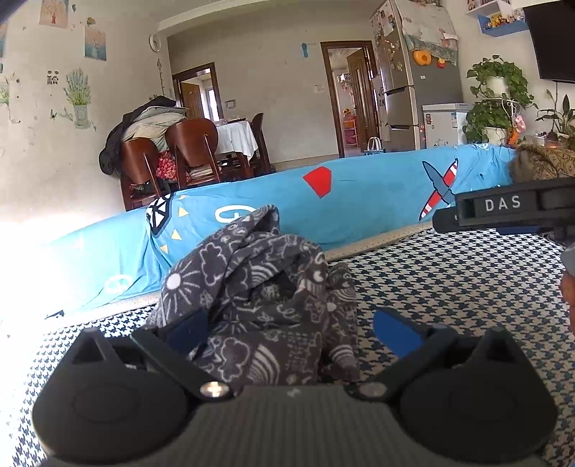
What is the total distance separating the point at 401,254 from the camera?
1.582 ft

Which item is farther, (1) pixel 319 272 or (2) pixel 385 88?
(2) pixel 385 88

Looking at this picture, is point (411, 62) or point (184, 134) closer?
point (184, 134)

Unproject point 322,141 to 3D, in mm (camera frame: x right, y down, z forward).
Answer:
(456, -1705, 4031)

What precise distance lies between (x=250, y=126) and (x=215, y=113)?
92.27 inches

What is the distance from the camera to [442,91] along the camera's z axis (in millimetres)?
1812

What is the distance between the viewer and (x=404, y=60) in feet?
5.619

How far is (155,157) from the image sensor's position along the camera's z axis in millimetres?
1583

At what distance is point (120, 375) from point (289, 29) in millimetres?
4681

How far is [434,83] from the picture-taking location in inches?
70.45

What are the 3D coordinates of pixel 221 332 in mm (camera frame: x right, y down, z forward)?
(-71, 83, 248)

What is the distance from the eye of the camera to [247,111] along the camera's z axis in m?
3.787

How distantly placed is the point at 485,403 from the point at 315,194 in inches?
19.85

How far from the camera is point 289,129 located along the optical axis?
12.827 ft

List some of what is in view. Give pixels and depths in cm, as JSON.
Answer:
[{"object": "crumpled grey patterned garment", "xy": [259, 305], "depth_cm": 25.9}]

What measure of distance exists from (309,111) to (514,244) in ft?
13.216

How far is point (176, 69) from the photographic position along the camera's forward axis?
3352mm
